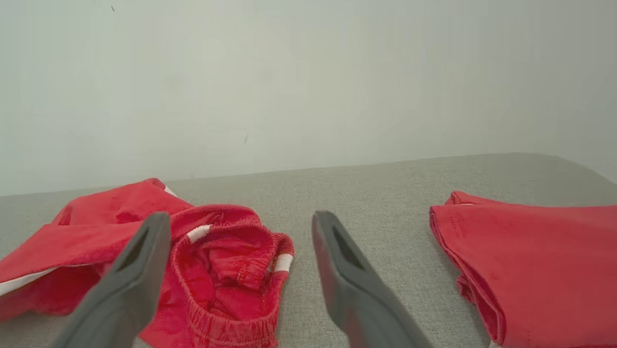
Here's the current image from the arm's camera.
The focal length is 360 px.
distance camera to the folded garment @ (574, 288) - 25.1 cm.
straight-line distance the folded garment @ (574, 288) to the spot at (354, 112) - 41.1 cm.
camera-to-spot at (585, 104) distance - 61.0 cm.
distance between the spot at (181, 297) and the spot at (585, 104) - 65.6 cm.
